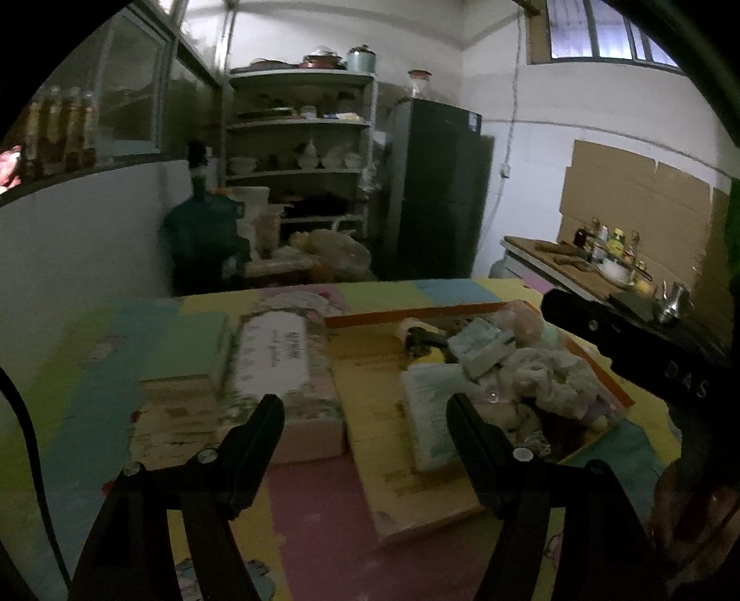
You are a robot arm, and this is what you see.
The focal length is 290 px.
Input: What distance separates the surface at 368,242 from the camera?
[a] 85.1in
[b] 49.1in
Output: [a]
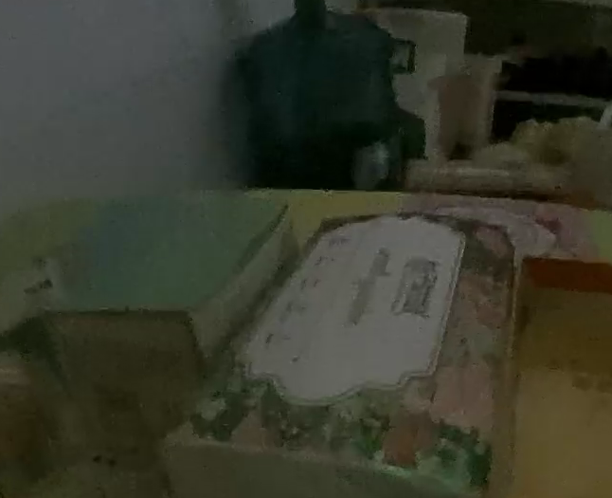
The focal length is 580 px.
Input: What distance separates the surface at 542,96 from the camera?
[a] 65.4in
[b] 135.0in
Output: [a]
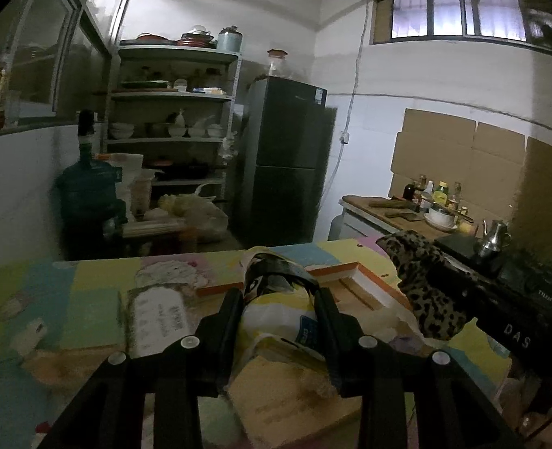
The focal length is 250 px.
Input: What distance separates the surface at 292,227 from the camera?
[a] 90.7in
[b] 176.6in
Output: [a]
